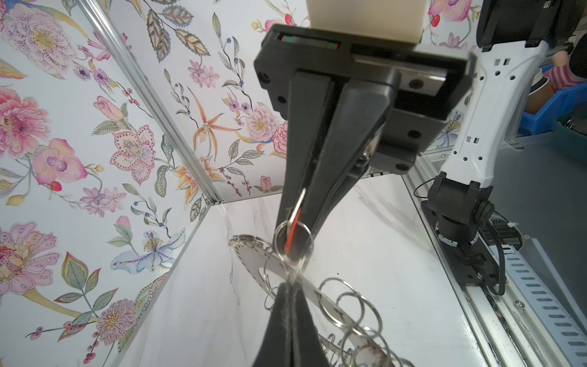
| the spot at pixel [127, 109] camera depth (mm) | 636 |
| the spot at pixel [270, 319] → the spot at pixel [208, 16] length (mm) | 690 |
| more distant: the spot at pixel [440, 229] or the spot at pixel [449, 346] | spot at pixel [440, 229] |
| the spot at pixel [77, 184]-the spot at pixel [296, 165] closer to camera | spot at pixel [296, 165] |
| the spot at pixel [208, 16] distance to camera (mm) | 549 |
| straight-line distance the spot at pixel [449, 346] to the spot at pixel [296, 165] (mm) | 411 |
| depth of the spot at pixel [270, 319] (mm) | 72 |
